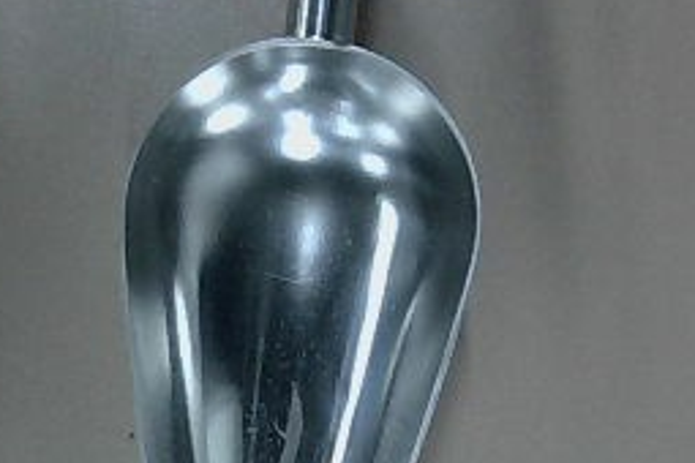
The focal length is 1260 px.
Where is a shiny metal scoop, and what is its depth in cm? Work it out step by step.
Pixel: (298, 336)
Endpoints: (137, 156), (467, 156)
Span in the image = 467 - 137 = 330 px
True span: about 8.8 cm
Distance = focal length * true span / span in the image = 1260 * 8.8 / 330 = 33.6 cm
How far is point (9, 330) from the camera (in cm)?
37.0
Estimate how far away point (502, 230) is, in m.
0.38
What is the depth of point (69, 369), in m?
0.37
